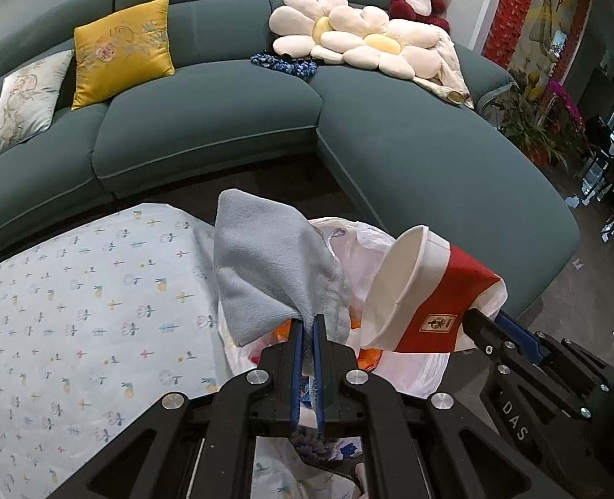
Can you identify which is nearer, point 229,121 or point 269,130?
point 229,121

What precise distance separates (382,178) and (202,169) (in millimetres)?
517

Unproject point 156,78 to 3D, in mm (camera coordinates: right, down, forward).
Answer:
(-534, -610, 735)

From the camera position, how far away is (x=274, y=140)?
774 mm

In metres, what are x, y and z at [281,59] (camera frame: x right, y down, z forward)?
(-0.091, -0.690, 0.831)

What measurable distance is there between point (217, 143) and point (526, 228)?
845 millimetres

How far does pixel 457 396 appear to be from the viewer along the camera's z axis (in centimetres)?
66.0

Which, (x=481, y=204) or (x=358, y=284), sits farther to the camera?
(x=481, y=204)

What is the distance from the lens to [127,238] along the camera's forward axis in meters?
0.331

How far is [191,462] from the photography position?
0.051 metres

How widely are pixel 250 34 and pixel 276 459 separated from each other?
132.5 cm

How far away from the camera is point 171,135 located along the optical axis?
62.5 cm

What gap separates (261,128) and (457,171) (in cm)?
53.6

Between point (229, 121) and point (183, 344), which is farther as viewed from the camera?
point (229, 121)

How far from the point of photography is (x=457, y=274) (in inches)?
5.29

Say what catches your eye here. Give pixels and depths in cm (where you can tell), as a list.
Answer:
- grey cloth (271, 265): 11.6 cm
- floral-print worktop (60, 319)

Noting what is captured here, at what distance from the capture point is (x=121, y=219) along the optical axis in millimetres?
351

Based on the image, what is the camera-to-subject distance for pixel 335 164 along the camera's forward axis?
0.726 metres
